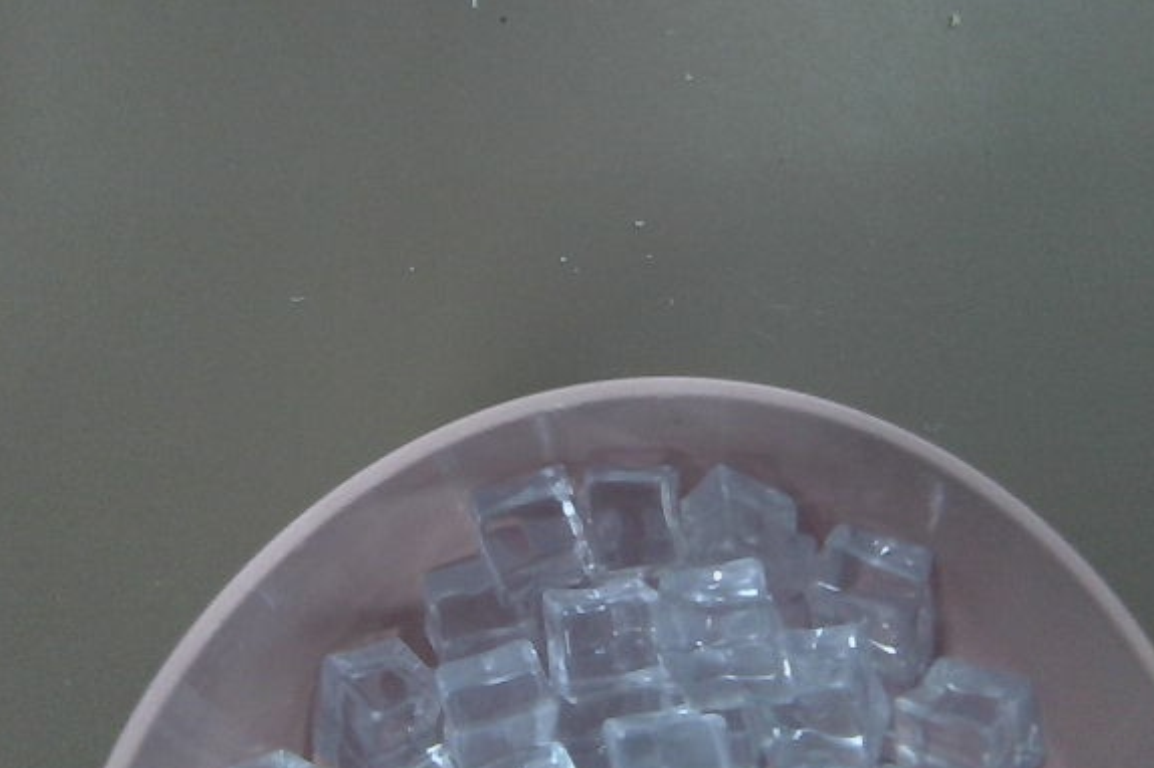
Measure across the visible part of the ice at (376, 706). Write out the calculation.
True span ≈ 2.6 cm
Edge pixels: (316, 706), (439, 706)
Span in pixels = 439 - 316 = 123 px
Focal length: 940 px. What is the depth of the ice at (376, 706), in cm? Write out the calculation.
Distance = focal length × true span / span in pixels = 940 × 2.6 / 123 = 19.9 cm
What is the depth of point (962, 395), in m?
0.278
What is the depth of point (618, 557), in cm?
20.0
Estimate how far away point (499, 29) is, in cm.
28.2
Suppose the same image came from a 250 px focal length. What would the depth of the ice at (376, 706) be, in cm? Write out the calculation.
Distance = focal length × true span / span in pixels = 250 × 2.6 / 123 = 5.3 cm
